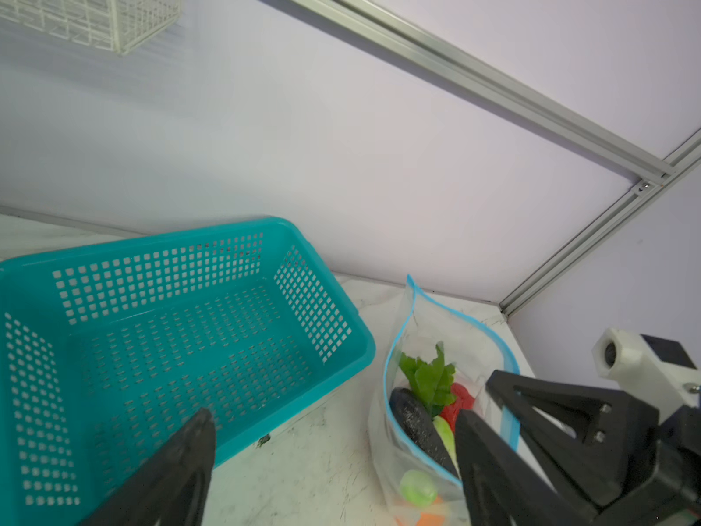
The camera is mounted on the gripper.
### Tell me if the empty teal perforated plastic basket @ (131, 246) is nearer to the camera than 70 centimetres.
yes

### Quick check: how far is point (325, 215) from point (172, 375), in cm? Tell me briefly.
Approximately 32.6 centimetres.

### Tell me the distance from the viewpoint to point (603, 65). Report lengths in cm. Answer in a sentence.
Its depth is about 42.0 centimetres.

### What distance separates the empty teal perforated plastic basket @ (131, 246) from point (18, 62), in cm? Tell me briefly.
Around 23.7 centimetres.

